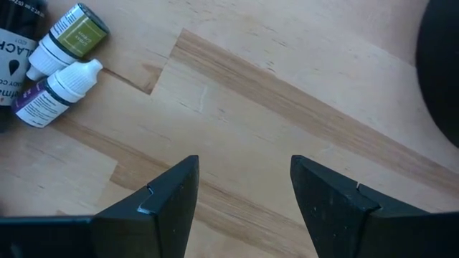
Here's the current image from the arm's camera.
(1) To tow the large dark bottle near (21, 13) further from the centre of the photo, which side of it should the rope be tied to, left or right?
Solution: Left
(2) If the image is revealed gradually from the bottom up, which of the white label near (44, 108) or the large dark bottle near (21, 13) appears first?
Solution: The white label
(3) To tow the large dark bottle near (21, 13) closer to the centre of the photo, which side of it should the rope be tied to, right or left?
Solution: Right
